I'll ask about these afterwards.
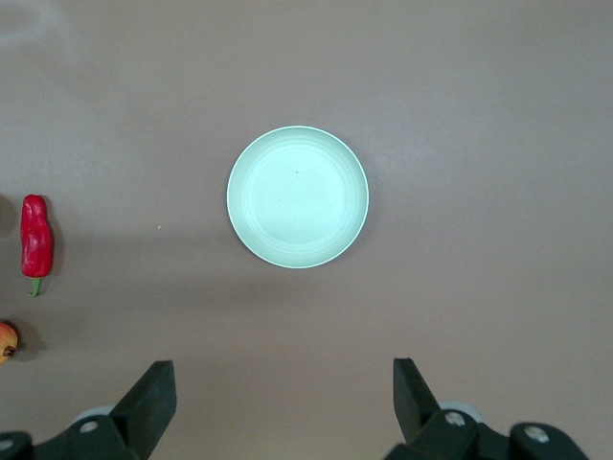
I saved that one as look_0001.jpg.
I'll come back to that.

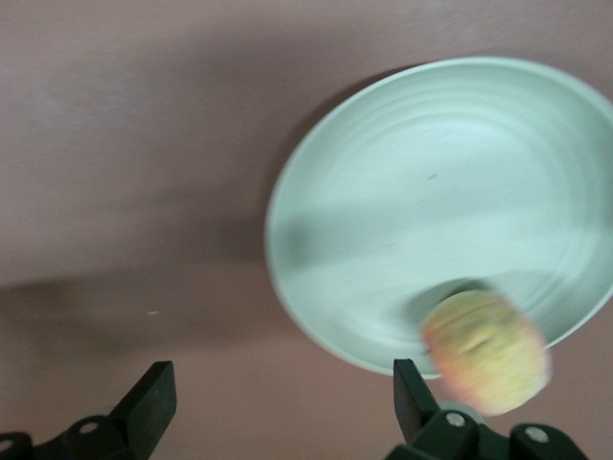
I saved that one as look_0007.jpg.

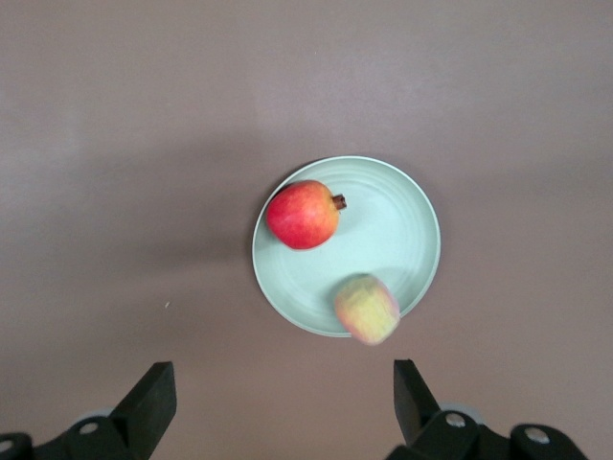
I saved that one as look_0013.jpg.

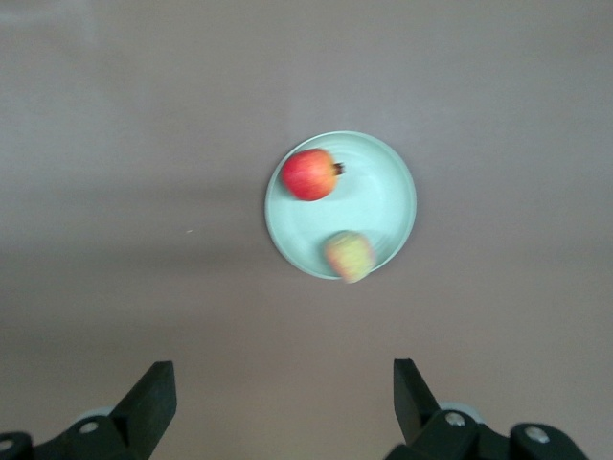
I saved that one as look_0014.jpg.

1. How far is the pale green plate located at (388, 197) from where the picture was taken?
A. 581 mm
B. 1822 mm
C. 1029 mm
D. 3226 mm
A
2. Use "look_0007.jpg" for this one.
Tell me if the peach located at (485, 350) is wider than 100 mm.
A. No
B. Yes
A
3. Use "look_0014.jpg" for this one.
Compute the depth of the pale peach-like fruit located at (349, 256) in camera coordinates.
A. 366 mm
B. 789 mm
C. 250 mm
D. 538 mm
D
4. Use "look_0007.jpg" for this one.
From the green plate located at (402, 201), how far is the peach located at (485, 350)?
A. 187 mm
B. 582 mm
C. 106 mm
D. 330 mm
C
